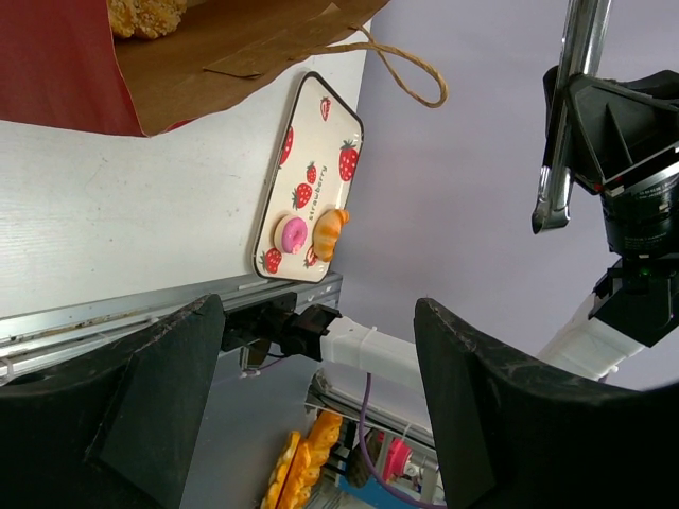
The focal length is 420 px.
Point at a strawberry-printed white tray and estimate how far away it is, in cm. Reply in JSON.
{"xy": [312, 177], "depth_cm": 78.3}
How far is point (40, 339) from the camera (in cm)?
42.5
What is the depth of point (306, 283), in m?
0.864
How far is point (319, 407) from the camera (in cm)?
101.5
